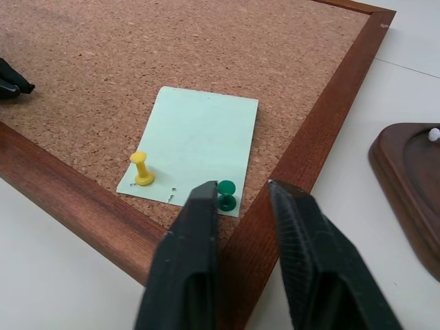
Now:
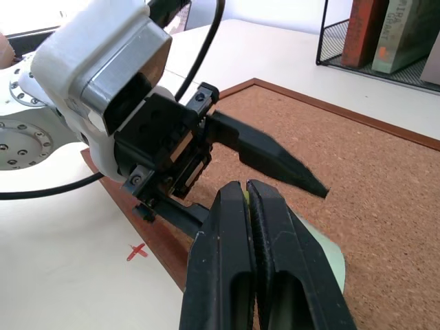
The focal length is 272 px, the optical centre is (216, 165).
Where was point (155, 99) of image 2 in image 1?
out of view
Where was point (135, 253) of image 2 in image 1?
out of view
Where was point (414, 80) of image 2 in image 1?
out of view
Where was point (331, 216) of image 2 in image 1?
[148, 40]
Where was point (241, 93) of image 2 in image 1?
out of view
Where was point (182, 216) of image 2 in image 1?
moved
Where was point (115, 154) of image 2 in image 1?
out of view
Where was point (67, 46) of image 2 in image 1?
out of view
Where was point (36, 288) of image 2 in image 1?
out of view
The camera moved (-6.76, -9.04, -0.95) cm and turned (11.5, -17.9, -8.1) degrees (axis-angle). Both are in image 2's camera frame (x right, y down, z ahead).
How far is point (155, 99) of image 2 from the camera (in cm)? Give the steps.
Match in image 1: out of view, so can't triangulate
Estimated depth ≈ 14.1 cm
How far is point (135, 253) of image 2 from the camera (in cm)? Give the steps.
Match in image 1: out of view, so can't triangulate
Estimated depth ≈ 21.8 cm
